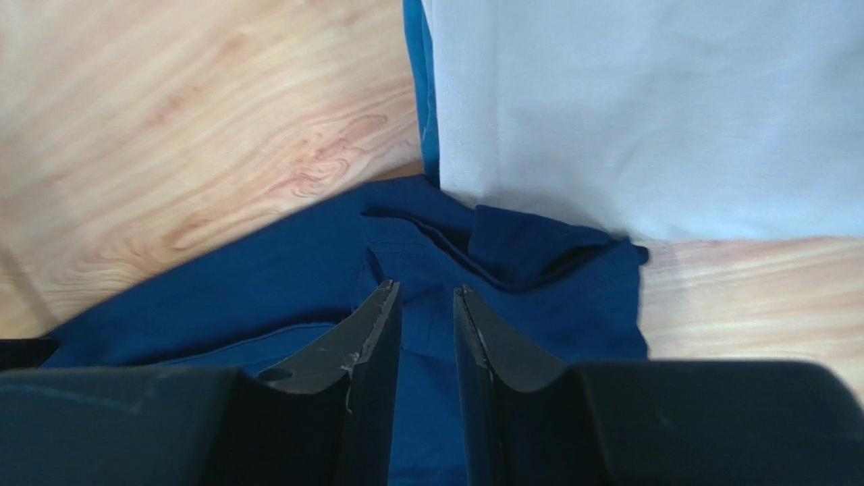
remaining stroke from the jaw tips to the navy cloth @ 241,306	8.9 cm.
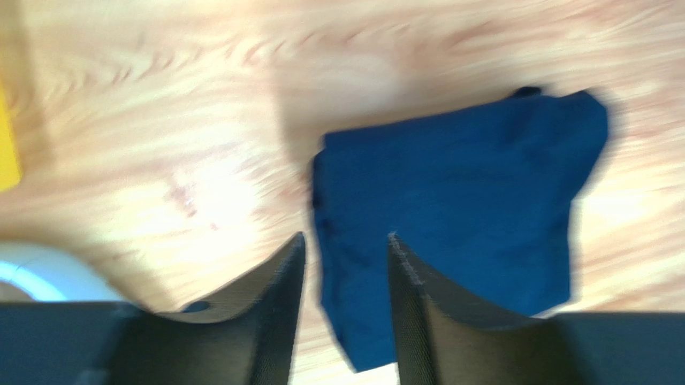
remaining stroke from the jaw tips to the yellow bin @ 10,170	7.4 cm.
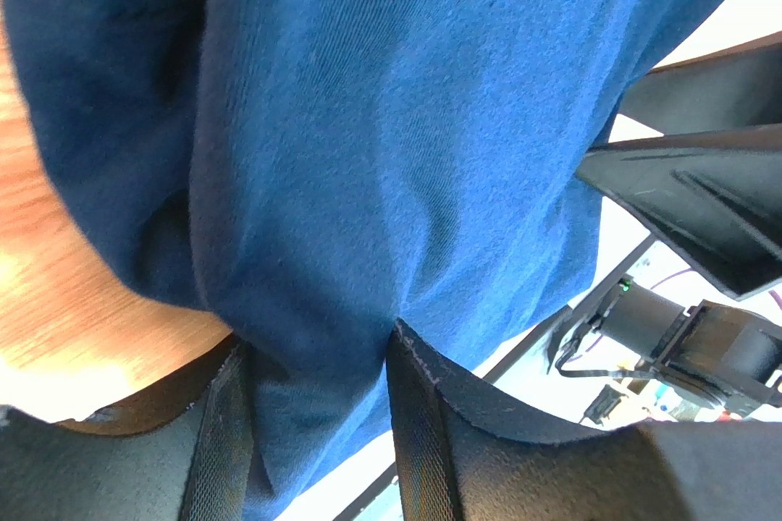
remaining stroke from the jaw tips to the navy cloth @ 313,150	1.0 cm.
